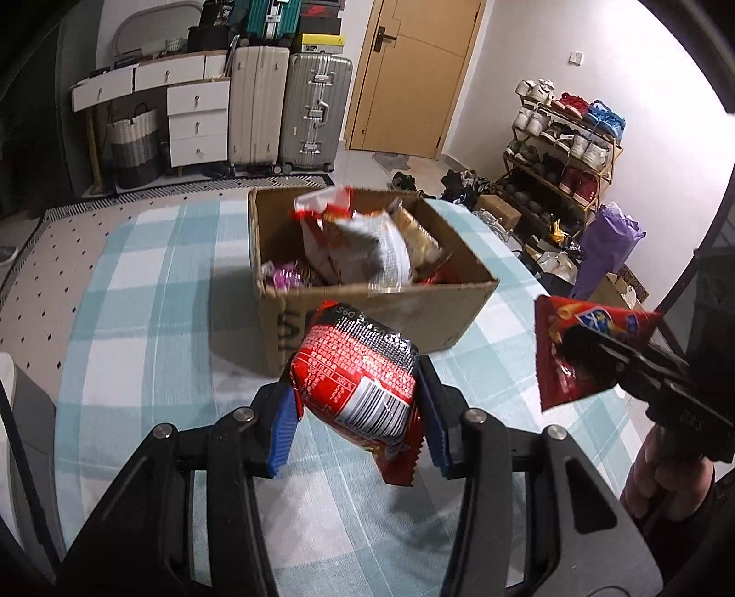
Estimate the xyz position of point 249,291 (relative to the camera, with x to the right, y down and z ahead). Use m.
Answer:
(-0.147, 0.003, 0.353)

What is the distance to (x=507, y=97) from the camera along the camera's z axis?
2123 mm

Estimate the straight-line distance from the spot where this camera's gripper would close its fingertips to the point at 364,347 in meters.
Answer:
0.014

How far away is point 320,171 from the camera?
6.800 feet

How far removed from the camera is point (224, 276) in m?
0.361

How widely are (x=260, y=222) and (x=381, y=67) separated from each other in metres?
2.820

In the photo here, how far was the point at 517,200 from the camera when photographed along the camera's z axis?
191.0 cm

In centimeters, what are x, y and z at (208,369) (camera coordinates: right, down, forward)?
(-16.2, 8.5, 26.2)

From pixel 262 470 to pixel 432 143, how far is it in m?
3.616

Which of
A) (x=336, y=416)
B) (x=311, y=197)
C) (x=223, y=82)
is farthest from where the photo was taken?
(x=223, y=82)

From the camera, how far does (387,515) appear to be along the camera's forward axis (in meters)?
0.195

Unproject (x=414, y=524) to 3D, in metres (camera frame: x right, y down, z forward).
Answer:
(0.049, 0.216, 0.190)

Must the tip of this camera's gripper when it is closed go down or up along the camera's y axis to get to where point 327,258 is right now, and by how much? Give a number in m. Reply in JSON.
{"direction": "up", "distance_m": 0.068}

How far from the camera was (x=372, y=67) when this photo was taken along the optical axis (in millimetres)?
2151

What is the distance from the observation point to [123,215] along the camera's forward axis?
4.084 feet

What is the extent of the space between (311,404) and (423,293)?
0.155 m

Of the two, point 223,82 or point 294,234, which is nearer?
point 294,234

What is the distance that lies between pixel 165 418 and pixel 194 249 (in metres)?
0.269

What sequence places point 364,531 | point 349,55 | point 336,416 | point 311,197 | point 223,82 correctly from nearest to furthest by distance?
point 336,416
point 364,531
point 311,197
point 223,82
point 349,55

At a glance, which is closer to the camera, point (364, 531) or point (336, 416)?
point (336, 416)

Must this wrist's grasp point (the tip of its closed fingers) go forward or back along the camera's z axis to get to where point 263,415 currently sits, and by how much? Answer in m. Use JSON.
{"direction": "back", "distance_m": 0.051}

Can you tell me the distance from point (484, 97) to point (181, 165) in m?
3.071

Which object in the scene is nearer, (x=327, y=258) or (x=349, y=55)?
(x=327, y=258)

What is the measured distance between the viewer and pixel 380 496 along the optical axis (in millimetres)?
208

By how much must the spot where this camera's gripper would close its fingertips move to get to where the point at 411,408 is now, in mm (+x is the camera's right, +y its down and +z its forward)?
(22, 15, -21)

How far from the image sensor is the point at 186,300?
31.8 centimetres

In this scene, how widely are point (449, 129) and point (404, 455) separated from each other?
372.0 cm
